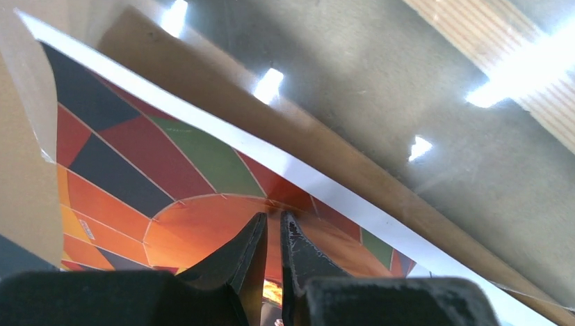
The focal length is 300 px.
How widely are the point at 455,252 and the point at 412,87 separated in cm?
8.8

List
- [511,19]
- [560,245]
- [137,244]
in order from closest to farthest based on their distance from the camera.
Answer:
1. [511,19]
2. [560,245]
3. [137,244]

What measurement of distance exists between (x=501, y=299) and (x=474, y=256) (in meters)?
0.025

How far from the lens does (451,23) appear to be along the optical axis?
0.364ft

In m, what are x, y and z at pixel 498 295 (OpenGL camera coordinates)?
(0.107, -0.067, -0.148)

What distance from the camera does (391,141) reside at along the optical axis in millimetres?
144

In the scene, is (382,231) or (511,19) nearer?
(511,19)

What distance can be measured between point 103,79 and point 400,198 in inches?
5.86

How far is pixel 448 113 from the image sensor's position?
12.8 centimetres

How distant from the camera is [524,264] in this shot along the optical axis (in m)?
0.145

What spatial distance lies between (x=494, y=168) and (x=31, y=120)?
9.83 inches

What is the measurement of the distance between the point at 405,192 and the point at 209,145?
100 mm

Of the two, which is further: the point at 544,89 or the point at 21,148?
the point at 21,148

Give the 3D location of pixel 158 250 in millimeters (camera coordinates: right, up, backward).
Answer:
(-94, -64, -218)

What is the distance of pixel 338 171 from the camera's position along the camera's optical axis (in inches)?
6.00

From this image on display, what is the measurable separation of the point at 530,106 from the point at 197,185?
0.156 meters

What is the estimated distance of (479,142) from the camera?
12.8 cm

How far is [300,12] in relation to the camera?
5.20 inches

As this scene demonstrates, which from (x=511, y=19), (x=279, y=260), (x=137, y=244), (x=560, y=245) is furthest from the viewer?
(x=137, y=244)

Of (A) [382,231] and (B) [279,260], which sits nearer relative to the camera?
(A) [382,231]

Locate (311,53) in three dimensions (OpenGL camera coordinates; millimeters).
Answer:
(11, 50, -139)

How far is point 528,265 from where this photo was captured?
14.4 centimetres

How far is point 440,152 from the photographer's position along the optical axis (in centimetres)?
13.6
